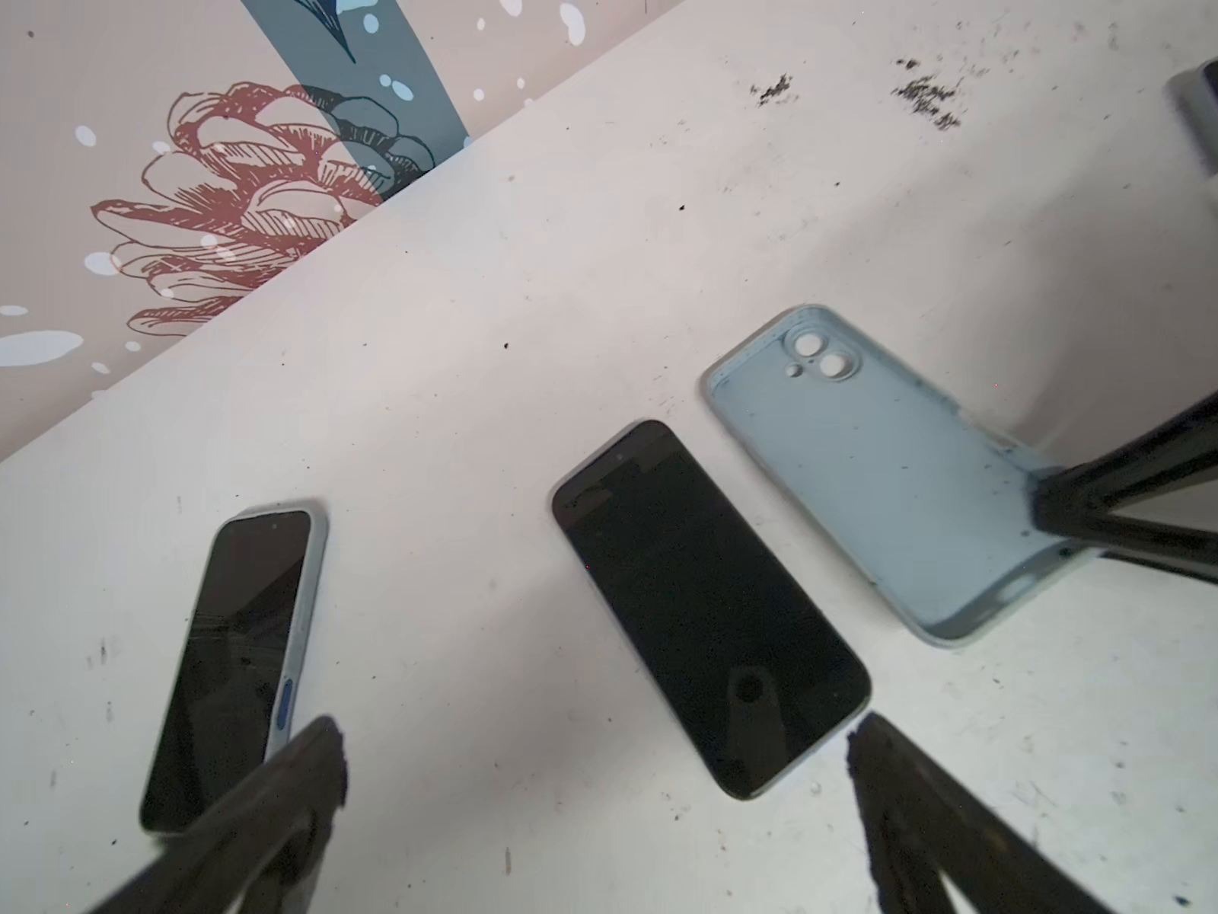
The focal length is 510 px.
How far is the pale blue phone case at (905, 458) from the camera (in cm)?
22.8
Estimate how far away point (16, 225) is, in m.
0.338
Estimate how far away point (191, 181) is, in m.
0.367
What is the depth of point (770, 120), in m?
0.337
